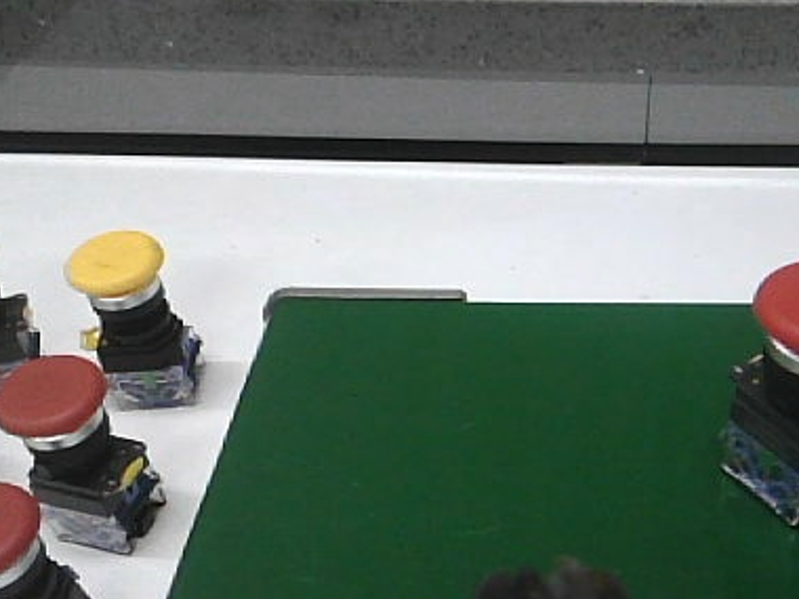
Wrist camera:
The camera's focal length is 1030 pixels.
| estimated depth of the yellow button near <114, 265> | 411 millimetres |
| width of the yellow button near <114, 265> | 35 millimetres |
